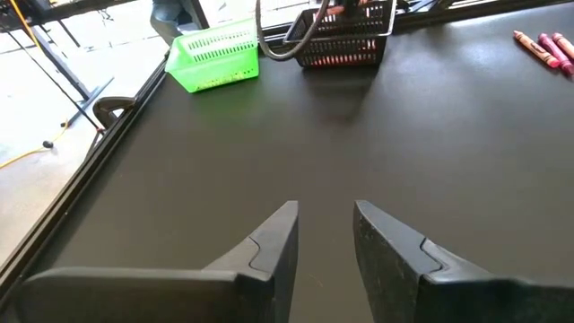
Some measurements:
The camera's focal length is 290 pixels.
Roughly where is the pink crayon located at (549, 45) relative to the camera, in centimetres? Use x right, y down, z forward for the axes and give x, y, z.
[33.3, -15.3, 36.9]
